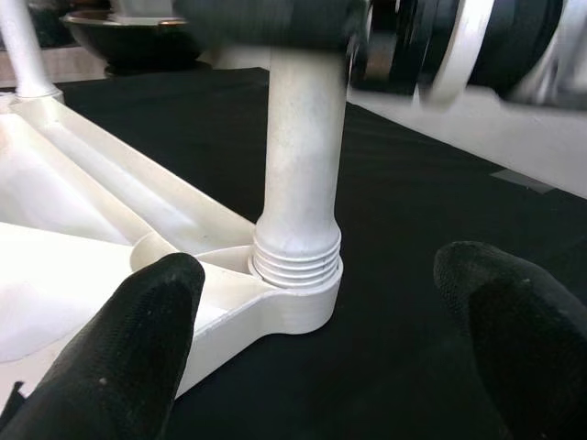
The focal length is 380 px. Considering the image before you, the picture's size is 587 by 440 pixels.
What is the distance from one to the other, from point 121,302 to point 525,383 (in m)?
0.077

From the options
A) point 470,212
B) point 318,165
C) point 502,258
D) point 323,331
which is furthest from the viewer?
point 470,212

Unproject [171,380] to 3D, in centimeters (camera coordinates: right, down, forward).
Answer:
(-2.5, 3.2, 7.4)

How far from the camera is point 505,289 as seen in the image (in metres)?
0.075

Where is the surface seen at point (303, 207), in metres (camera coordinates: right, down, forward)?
(0.004, -0.006, 0.205)

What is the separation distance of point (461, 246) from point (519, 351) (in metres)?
0.032

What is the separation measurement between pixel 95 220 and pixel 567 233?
0.448 meters

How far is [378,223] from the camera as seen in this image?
1.200 feet

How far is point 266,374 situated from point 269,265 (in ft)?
0.205

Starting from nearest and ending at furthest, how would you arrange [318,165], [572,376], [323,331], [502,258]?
[572,376]
[502,258]
[318,165]
[323,331]

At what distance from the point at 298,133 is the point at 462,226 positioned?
0.263 metres

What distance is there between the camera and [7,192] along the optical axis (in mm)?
326

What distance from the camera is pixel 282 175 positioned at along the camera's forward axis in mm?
196

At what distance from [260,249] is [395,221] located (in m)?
0.190

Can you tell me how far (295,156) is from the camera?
18.6cm

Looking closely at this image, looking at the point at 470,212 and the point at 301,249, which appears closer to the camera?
the point at 301,249

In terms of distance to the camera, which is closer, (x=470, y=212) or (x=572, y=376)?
(x=572, y=376)

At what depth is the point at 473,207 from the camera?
41.5cm

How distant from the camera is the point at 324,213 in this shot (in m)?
0.212

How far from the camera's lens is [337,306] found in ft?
0.862

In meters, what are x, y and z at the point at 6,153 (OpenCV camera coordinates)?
(-0.306, -0.070, 0.390)

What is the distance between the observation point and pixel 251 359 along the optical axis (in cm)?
21.9

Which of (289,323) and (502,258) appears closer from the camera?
(502,258)
